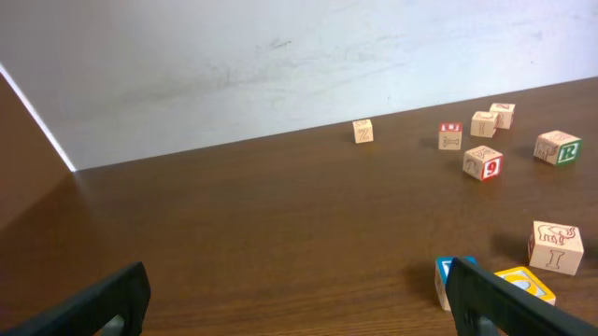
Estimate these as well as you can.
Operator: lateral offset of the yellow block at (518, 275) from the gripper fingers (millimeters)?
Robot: Right by 167 mm.
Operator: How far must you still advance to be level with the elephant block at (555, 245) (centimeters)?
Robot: ~12.2 cm.
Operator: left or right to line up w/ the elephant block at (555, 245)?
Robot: Right.
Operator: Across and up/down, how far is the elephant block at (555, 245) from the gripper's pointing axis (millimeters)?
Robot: Right by 209 mm / down by 92 mm.
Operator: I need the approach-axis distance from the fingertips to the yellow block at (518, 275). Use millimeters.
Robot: ~99 mm.
